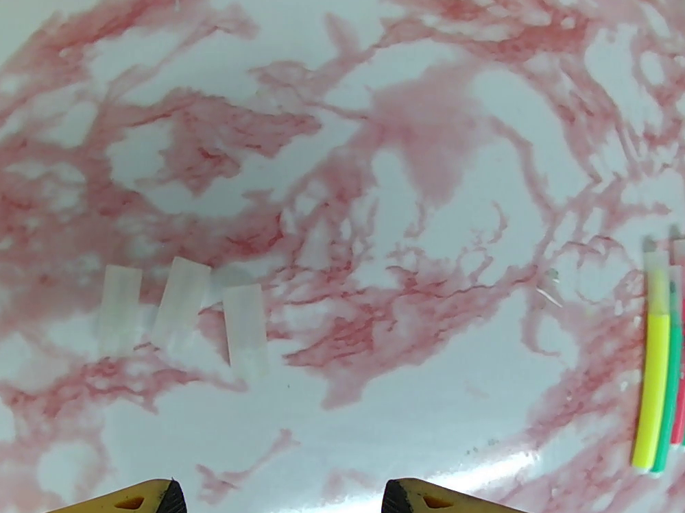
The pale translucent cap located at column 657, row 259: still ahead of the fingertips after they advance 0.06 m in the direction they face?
yes

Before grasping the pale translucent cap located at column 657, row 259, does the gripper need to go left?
no

